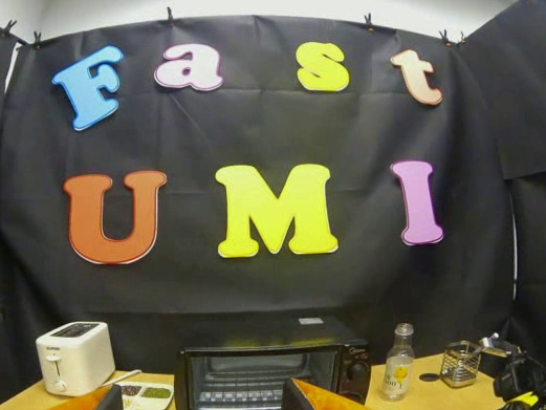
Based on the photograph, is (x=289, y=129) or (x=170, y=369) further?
(x=289, y=129)

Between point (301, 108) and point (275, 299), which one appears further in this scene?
point (301, 108)

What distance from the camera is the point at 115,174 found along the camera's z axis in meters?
0.903

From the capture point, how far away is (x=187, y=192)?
914mm

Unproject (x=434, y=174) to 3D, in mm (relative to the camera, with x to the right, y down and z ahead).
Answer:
(530, -124, 1003)

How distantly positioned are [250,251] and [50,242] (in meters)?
0.582

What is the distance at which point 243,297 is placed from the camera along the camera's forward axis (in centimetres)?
85.6

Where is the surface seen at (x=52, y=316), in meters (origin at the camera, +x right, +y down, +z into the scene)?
(-0.634, 0.361, 0.771)

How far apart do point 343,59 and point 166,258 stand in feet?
3.164

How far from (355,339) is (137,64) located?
1.113 m

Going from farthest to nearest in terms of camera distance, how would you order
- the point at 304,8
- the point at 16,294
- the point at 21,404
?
the point at 304,8 → the point at 16,294 → the point at 21,404

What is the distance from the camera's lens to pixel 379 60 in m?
1.100

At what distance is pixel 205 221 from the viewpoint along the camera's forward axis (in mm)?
898

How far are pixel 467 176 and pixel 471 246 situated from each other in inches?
10.19

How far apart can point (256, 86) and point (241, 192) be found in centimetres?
40.6

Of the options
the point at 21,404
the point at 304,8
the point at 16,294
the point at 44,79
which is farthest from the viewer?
the point at 304,8

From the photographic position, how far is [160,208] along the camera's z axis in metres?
0.893

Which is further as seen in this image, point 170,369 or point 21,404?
point 170,369

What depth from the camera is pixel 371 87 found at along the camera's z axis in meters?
1.060

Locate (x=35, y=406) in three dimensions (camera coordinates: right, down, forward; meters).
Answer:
(-0.474, 0.469, 0.439)

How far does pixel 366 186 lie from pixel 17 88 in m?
1.213

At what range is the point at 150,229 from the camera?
873mm

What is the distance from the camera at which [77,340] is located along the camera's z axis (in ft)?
1.804
